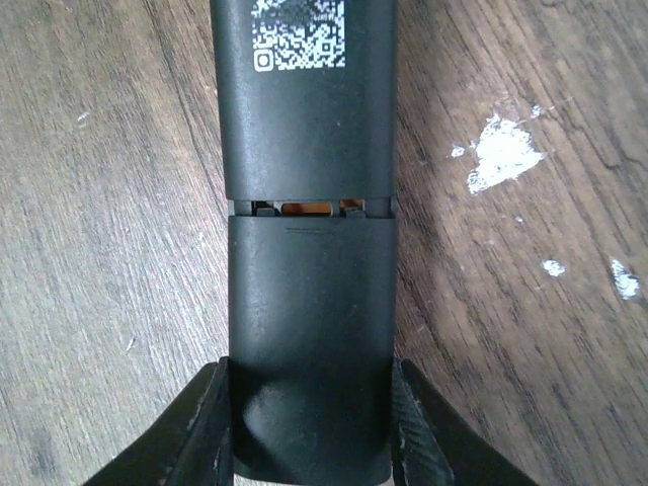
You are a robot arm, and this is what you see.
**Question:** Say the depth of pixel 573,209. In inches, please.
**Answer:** 3.9 inches

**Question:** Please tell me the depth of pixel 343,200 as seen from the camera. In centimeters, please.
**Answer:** 8.4 centimeters

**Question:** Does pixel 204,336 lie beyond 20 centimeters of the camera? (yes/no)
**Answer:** No

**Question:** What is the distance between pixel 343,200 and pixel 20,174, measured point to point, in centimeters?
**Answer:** 11.9 centimeters

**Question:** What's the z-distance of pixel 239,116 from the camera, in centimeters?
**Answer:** 8.0 centimeters

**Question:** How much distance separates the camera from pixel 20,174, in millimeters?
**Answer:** 133 millimeters

